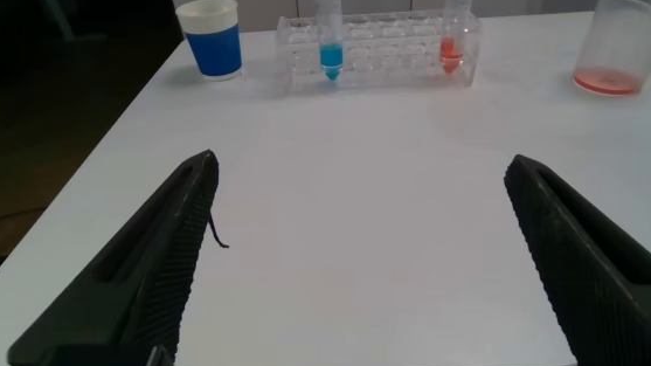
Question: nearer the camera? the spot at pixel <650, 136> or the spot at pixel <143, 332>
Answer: spot at pixel <143, 332>

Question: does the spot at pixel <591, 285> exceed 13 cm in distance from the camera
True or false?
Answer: false

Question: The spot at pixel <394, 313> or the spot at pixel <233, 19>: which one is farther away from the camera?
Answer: spot at pixel <233, 19>

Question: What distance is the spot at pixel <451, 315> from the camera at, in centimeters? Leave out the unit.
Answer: 23.9

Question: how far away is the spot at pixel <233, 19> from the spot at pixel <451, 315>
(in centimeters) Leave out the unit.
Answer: 42.4

